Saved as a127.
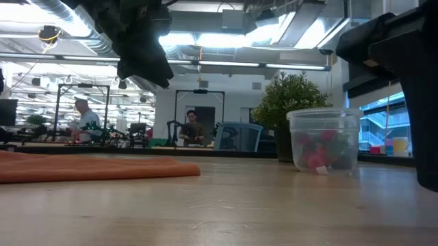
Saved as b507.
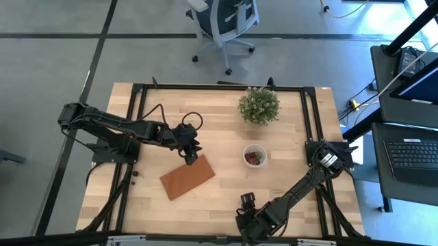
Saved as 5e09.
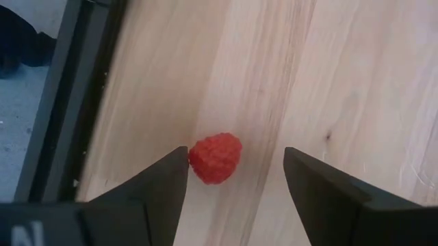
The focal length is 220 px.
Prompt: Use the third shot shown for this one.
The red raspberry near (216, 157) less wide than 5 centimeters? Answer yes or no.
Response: Yes.

